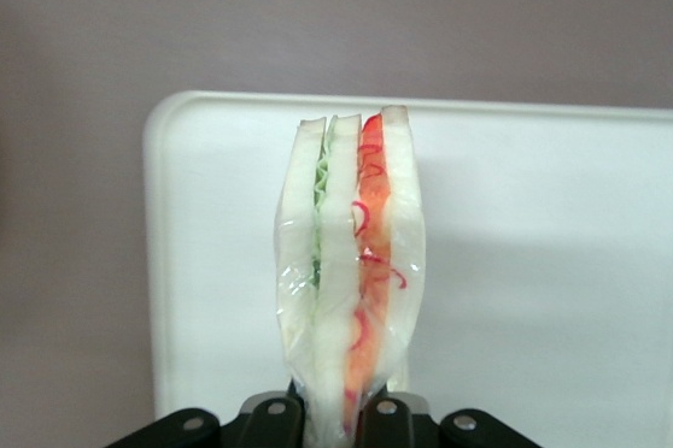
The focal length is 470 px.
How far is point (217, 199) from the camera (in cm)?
31.1
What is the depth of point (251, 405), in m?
0.124
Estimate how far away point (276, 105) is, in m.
0.302
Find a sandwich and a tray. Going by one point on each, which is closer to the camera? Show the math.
Sandwich: pixel (351, 276), depth ≈ 14.6 cm
Tray: pixel (571, 289), depth ≈ 32.1 cm
Depths: 14.6 < 32.1
Answer: sandwich
